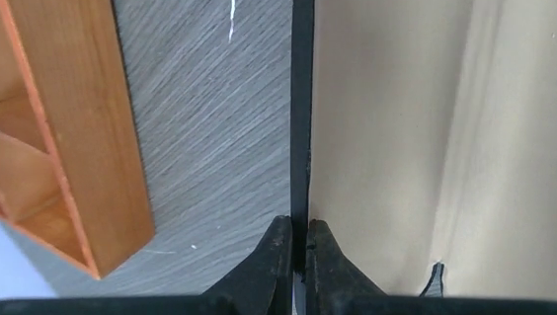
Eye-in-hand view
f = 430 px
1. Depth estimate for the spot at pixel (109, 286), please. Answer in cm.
about 39.0 centimetres
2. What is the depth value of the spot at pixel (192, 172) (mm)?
about 248 millimetres
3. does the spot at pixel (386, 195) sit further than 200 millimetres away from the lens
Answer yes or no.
no
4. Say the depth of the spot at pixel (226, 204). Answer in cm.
about 24.4 centimetres
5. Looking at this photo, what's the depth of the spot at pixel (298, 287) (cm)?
about 10.2 centimetres
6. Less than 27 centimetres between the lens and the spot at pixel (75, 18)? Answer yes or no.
yes
